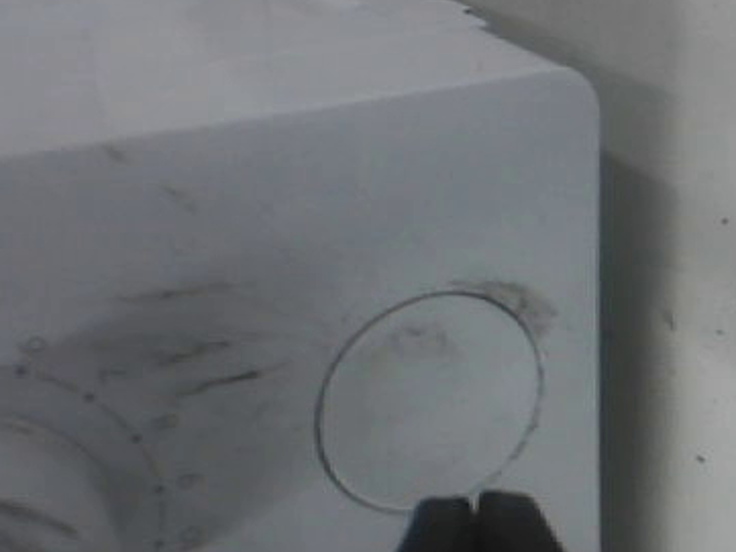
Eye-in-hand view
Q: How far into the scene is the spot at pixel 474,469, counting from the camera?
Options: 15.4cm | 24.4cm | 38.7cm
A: 15.4cm
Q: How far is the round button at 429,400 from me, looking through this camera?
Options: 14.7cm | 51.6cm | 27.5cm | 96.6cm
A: 14.7cm
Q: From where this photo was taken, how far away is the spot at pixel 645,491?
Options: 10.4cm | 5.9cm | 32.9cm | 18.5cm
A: 18.5cm
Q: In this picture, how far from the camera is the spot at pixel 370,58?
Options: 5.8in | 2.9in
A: 5.8in
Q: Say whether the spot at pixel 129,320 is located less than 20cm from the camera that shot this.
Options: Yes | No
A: Yes
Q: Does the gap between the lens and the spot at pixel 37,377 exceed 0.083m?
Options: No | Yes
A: Yes
